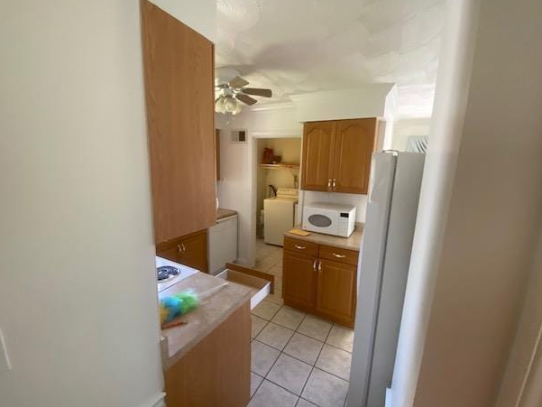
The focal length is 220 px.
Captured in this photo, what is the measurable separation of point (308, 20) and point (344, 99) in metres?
1.21

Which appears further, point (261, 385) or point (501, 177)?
point (261, 385)

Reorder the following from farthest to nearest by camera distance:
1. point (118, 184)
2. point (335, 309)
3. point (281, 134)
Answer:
point (281, 134)
point (335, 309)
point (118, 184)

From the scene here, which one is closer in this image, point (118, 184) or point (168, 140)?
point (118, 184)

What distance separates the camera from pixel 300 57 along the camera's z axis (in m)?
1.70

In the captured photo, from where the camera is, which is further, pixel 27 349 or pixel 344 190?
pixel 344 190

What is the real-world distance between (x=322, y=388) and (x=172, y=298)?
55.5 inches

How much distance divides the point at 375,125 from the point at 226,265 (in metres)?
2.46

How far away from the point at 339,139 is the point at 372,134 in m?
0.34

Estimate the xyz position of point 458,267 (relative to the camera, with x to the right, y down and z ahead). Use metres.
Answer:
(0.33, 0.11, 0.38)

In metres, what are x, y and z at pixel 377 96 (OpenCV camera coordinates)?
(1.05, -1.06, 2.18)

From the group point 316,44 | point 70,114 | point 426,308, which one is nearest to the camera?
point 426,308

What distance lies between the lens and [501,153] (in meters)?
0.34

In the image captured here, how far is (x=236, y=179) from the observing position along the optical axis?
3.53 m

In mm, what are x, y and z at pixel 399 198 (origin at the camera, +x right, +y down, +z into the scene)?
(617, -21, 1053)

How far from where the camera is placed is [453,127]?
441mm

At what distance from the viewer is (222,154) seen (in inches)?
141

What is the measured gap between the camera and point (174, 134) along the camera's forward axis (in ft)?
2.65

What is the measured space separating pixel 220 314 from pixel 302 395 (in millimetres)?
1125

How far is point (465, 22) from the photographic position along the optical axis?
1.52 feet

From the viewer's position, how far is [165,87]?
761 mm

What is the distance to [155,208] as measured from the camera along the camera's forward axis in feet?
2.54

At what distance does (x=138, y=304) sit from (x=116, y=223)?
0.30 metres
